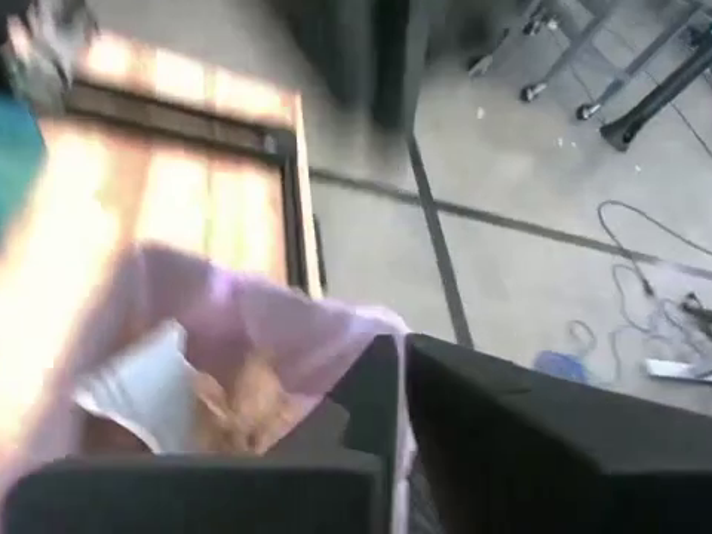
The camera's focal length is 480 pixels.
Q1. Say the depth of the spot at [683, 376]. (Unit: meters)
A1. Around 2.182 m.

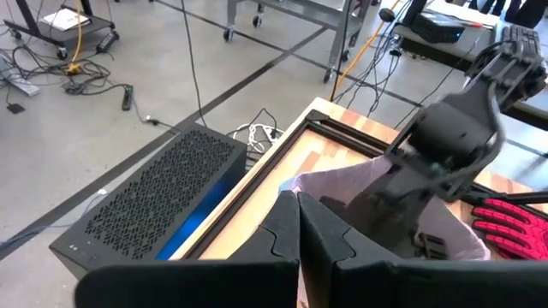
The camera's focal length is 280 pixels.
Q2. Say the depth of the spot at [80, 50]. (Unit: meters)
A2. Around 2.404 m.

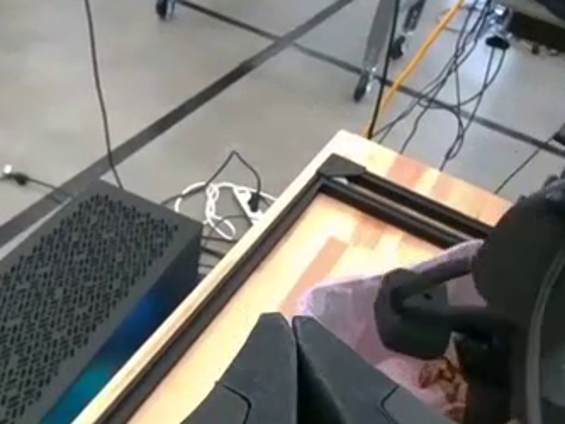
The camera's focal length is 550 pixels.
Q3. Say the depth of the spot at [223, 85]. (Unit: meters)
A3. Around 2.585 m.

